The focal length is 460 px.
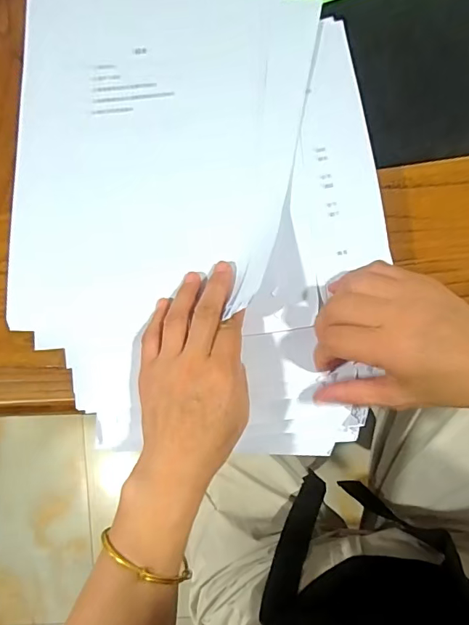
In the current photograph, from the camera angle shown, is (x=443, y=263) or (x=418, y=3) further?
(x=418, y=3)

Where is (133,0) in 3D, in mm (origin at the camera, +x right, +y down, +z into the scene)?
(-91, -270, 463)

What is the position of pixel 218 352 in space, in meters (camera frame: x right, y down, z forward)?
(-0.012, 0.030, 0.323)

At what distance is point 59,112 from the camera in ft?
1.415

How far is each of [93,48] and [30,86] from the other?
6.4 cm

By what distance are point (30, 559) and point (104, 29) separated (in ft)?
3.792

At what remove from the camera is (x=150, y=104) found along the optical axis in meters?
0.431

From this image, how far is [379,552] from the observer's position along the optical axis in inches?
15.10

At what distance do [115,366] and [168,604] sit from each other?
0.186 meters

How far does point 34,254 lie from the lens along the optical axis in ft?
1.329

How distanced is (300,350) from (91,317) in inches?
7.04

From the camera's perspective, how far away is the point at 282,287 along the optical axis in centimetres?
36.6

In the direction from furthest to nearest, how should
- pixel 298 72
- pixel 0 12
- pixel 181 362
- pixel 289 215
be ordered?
1. pixel 0 12
2. pixel 298 72
3. pixel 289 215
4. pixel 181 362

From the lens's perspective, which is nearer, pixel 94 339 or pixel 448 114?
pixel 94 339

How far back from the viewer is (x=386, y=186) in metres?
0.411

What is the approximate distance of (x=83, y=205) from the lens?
1.369 ft

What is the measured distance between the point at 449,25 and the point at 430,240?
0.199 meters

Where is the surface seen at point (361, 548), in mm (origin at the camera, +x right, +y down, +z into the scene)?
(119, 220, 394)

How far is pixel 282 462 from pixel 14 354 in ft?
1.098

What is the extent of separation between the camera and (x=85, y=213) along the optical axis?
41.6 centimetres

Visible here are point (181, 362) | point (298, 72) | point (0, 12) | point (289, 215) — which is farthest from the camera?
point (0, 12)

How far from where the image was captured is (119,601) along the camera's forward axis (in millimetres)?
261

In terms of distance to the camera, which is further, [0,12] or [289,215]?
[0,12]
